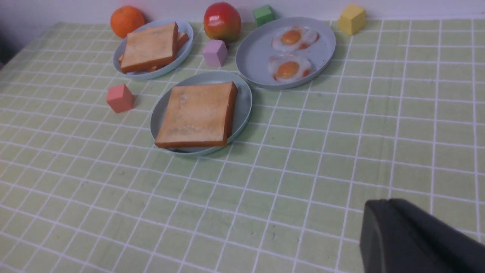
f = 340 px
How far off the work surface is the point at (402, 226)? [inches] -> 13.0
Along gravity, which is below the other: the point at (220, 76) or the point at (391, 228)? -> point at (220, 76)
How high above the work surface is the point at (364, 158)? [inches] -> 0.0
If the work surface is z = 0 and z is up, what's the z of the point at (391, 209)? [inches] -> 12.8
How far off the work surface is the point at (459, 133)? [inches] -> 0.0
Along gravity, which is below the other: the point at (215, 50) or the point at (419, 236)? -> point at (215, 50)
